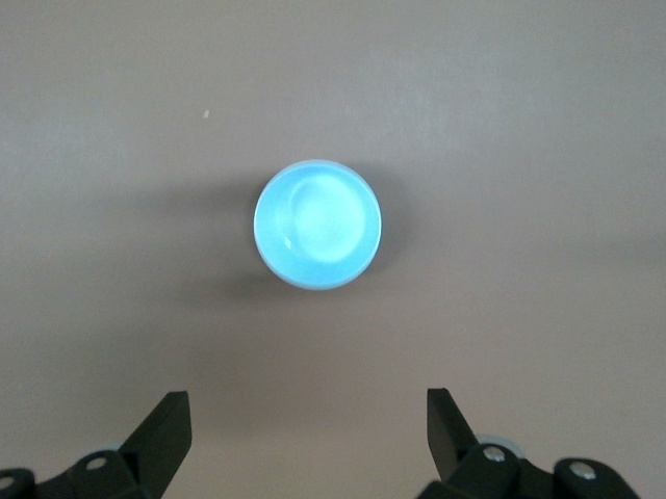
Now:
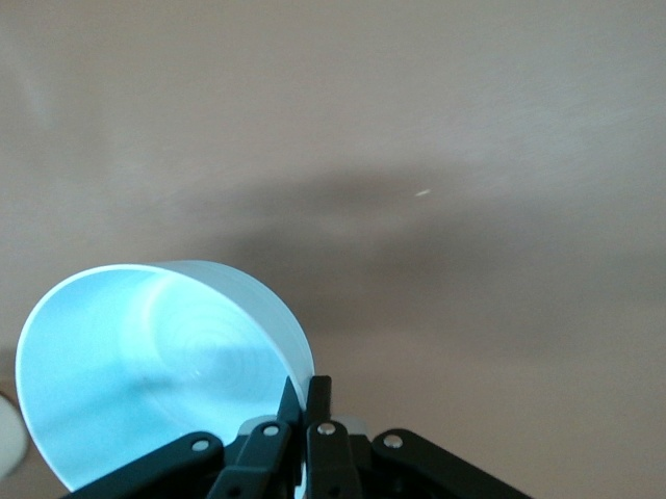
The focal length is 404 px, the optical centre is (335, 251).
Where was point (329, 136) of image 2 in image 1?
[142, 62]
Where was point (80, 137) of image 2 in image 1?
out of view
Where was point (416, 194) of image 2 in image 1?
[209, 112]
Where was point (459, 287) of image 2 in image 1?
[242, 183]
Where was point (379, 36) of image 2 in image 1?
out of view
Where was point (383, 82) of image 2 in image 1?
[182, 23]
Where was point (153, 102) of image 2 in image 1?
out of view
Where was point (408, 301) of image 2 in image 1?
[207, 194]
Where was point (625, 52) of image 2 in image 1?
[341, 20]
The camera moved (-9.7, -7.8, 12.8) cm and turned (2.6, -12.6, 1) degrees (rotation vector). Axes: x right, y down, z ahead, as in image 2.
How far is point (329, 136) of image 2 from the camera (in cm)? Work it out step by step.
In image 1: (142, 62)
Lens distortion: small
Corrected for the turn = (142, 62) rotated by (-2.6, 12.6, -1) degrees = (242, 99)
Parallax in x = 242 - 329 = -87 px
Pixels from centre = 242 - 335 = -93 px
Depth = (focal length × move right - pixels from centre × move ahead) / parallax = (404 × (-9.7) - (-93) × 12.8) / (-87) = (-3918.8 - (-1190.4)) / (-87) = -2728.4 / (-87) = 31.4 cm
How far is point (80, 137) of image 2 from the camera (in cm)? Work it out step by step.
In image 1: out of view, so can't triangulate
Depth by eye ≈ 36.0 cm
